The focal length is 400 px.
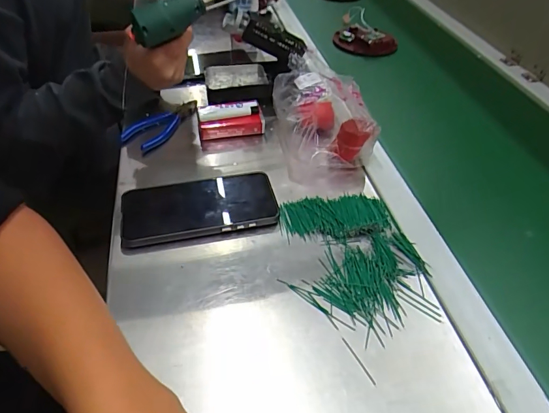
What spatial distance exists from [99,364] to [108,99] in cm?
42.6

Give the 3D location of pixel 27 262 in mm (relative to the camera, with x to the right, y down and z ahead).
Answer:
(-176, 40, 289)

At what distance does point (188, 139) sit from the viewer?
24.81 inches

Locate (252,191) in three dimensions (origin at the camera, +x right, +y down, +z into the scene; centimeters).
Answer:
(-2.5, -1.7, 45.6)

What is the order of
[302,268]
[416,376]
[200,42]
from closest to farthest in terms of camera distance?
1. [416,376]
2. [302,268]
3. [200,42]

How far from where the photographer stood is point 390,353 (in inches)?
13.35

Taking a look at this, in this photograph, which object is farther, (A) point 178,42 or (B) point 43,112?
(B) point 43,112

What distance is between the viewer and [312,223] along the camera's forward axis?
0.436 meters

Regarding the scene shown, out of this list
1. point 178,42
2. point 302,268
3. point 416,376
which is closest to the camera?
point 416,376

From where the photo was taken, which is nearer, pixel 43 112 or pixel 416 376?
pixel 416 376

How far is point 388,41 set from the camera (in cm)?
73.5

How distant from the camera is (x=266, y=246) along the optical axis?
423 mm

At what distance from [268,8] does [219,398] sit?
0.800 m

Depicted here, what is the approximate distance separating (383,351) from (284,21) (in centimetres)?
76.5

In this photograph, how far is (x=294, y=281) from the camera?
1.263 feet

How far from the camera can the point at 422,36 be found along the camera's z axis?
0.793 m

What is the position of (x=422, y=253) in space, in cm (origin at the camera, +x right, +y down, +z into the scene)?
(15.2, 4.8, 41.5)

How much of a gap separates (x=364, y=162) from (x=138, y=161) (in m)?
0.364

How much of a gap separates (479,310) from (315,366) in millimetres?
162

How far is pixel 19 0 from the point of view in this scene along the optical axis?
1.622 feet

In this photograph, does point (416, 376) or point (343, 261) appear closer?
point (416, 376)

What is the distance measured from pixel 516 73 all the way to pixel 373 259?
1.781 ft

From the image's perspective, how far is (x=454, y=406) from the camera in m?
0.309
